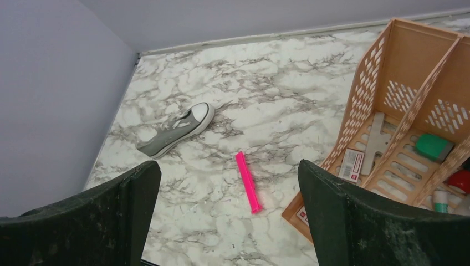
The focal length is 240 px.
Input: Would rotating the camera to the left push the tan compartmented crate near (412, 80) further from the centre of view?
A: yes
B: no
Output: A
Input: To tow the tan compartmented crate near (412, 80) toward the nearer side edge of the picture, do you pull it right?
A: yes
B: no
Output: A
